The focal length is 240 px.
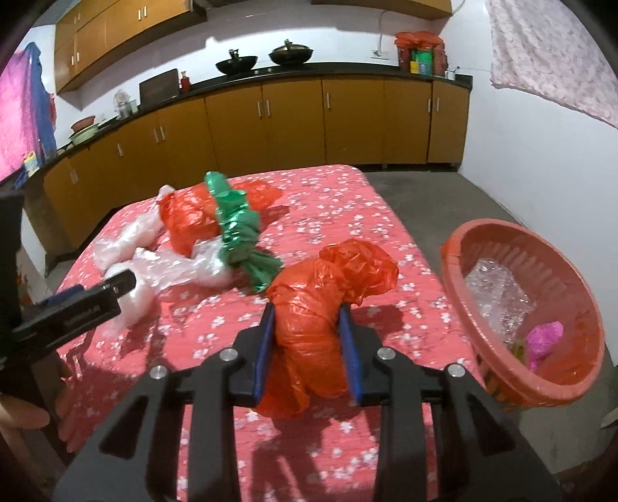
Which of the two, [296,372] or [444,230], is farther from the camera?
[444,230]

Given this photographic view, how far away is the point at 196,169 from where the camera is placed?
148.4 cm

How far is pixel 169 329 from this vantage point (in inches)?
7.18

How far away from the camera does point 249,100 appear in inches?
48.83

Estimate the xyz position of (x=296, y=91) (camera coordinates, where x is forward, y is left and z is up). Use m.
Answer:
(1.233, 0.069, 0.996)

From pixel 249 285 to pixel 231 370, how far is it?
0.156 metres

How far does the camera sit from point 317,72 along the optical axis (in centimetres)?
115.6

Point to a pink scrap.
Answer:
(545, 340)

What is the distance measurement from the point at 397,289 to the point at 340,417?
0.401ft

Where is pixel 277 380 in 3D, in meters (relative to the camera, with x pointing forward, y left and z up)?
(0.098, 0.014, -0.060)

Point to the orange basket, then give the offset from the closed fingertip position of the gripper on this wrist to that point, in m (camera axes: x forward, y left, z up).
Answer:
(456,247), offset (0.096, -0.163, 0.041)

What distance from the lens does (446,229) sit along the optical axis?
1073 millimetres

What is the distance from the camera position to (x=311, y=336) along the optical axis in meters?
0.099

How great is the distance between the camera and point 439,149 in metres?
1.507

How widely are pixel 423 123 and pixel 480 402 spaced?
1820 millimetres

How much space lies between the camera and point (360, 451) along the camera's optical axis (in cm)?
10.3

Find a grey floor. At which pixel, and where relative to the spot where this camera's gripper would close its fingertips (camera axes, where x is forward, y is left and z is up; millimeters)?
(444, 201), offset (1152, -855, 352)

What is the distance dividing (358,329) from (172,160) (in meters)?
1.776

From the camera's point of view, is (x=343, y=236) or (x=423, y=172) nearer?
(x=343, y=236)

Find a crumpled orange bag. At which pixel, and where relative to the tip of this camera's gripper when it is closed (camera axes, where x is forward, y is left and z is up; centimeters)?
(309, 309), offset (-2.6, 0.0, 1.1)
